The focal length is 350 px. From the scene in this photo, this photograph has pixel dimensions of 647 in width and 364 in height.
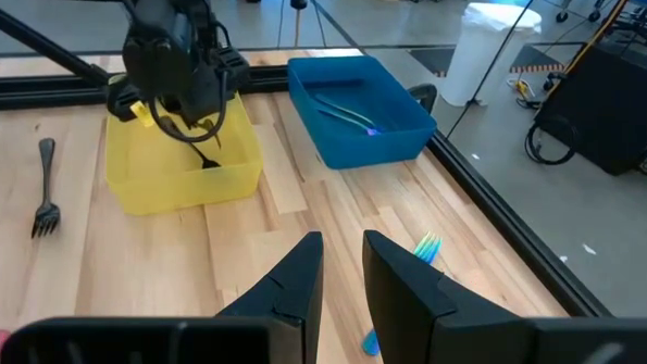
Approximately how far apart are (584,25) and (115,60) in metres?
4.733

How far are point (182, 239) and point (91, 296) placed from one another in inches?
4.21

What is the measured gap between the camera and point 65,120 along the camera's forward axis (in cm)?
54.6

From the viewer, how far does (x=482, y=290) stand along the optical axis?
0.432 meters

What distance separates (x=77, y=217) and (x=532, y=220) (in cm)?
190.7

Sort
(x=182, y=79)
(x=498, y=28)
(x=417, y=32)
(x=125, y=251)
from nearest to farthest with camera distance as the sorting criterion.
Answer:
(x=182, y=79) → (x=125, y=251) → (x=498, y=28) → (x=417, y=32)

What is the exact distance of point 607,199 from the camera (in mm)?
1970

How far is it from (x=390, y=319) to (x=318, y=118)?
478 millimetres

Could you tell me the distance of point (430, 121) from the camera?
0.575m

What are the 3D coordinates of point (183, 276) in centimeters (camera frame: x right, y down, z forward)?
(-15.6, 10.5, 38.6)

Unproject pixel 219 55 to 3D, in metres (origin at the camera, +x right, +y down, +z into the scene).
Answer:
(-0.129, -0.156, 0.432)

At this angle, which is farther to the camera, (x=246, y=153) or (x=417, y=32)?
(x=417, y=32)

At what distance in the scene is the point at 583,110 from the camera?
2.142 metres

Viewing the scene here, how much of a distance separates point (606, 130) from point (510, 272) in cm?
218.6

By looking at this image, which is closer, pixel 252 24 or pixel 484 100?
pixel 484 100

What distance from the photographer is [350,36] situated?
3150 mm

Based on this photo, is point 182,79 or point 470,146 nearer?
point 182,79

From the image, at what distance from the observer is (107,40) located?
258.1cm

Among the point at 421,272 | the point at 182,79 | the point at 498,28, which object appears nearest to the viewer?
the point at 421,272

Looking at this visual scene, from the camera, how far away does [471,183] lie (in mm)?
551

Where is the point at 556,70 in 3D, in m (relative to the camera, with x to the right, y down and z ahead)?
(2.024, -0.975, 3.117)

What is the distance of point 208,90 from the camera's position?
0.395 meters

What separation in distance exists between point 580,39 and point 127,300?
461.6 cm
